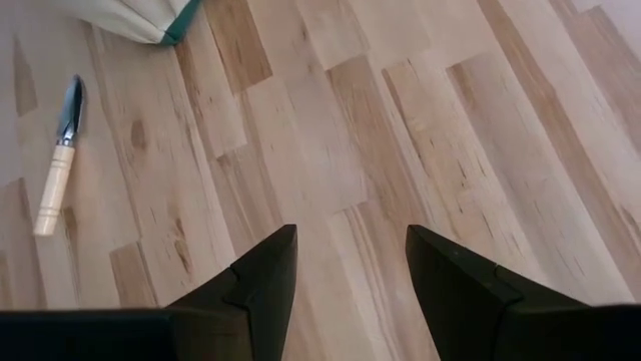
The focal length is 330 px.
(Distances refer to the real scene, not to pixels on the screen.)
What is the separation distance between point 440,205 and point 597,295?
118mm

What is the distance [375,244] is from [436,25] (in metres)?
0.186

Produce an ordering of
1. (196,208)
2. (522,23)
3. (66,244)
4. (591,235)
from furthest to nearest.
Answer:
(66,244)
(196,208)
(522,23)
(591,235)

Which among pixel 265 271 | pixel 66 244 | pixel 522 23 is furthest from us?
pixel 66 244

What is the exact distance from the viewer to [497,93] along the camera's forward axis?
0.249 meters

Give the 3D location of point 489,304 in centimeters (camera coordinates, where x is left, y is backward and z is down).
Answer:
(-3.1, -6.2, 2.4)

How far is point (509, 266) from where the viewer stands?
0.235 m

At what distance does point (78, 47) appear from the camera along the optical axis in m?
0.362

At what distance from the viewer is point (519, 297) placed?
60 mm

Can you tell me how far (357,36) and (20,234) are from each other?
0.413 m

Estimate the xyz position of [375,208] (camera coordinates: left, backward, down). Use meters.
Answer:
(-0.038, -0.263, 0.021)

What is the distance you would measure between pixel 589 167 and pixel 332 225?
0.631 ft

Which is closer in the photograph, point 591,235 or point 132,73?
point 591,235

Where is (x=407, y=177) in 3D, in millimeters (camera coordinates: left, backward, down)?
(-63, -259, -3)

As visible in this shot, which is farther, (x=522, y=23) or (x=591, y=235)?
(x=522, y=23)

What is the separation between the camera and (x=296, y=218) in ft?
0.913

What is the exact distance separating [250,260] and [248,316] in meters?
0.021

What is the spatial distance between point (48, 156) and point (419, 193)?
1.297 ft

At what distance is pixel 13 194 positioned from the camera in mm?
362

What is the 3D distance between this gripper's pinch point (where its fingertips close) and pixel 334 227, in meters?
0.162

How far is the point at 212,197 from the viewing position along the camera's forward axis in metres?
0.300

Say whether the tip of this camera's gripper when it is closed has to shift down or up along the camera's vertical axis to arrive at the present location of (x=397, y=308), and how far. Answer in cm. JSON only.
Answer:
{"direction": "down", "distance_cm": 8.0}

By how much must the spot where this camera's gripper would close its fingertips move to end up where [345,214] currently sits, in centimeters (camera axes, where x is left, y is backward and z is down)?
(-0.4, -16.0, 0.8)

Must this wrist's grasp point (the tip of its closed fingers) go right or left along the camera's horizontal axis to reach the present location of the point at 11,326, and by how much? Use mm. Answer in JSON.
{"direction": "left", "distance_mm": 44}

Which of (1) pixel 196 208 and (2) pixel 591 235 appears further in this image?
(1) pixel 196 208

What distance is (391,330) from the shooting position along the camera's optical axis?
0.821 ft

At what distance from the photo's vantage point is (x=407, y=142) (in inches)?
10.33
